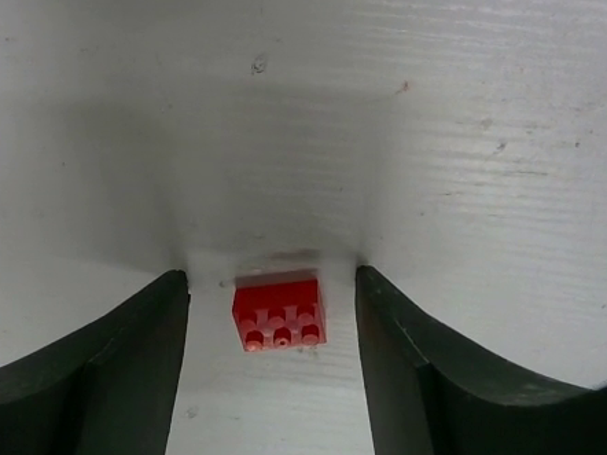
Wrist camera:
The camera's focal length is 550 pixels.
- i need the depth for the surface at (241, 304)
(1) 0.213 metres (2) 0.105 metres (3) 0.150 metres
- (3)
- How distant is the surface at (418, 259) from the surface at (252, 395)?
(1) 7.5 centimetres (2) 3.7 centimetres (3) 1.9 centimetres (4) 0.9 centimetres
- (1)
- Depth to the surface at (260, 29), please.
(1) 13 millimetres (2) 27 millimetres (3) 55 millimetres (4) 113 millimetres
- (4)
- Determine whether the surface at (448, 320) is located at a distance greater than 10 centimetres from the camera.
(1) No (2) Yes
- (2)
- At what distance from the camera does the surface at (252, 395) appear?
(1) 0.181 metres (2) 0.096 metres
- (1)
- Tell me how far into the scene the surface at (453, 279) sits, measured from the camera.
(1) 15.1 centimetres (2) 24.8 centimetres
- (1)
